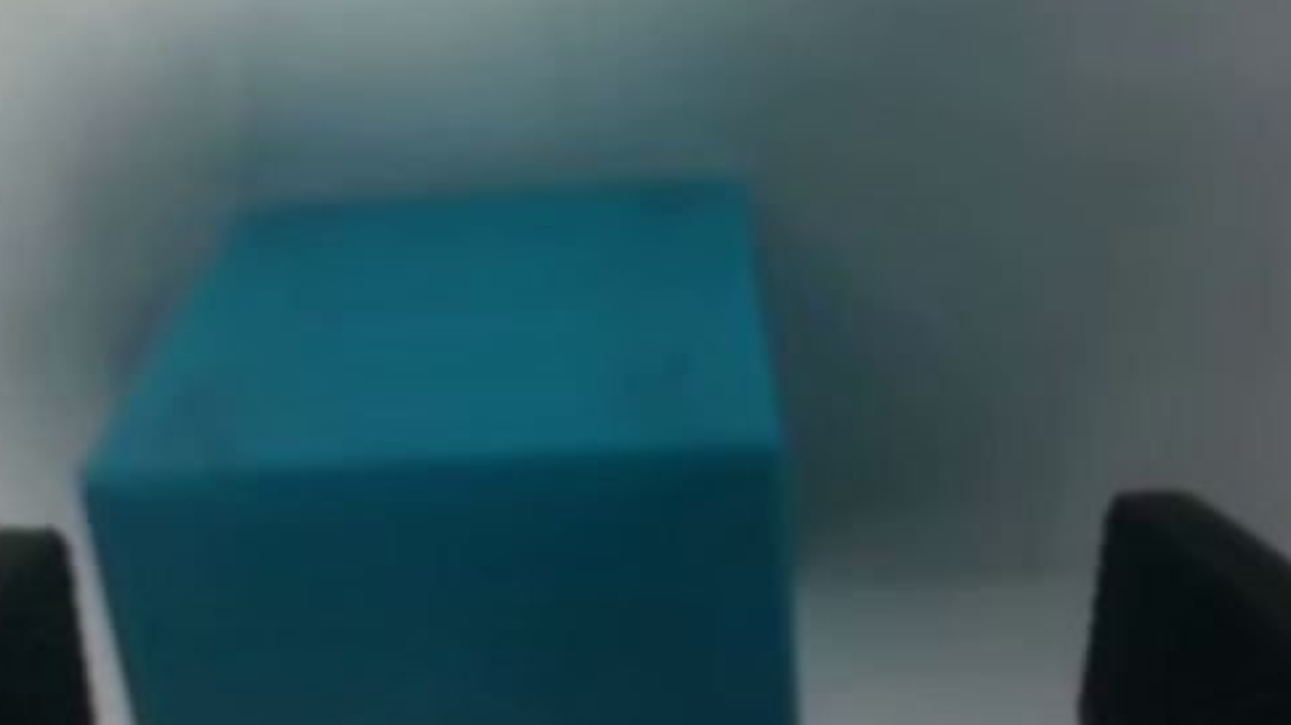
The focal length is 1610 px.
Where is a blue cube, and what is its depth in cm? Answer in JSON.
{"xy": [460, 476], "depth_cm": 9.1}
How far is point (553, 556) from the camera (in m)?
0.092
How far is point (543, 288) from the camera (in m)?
0.106
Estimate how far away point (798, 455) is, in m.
0.124
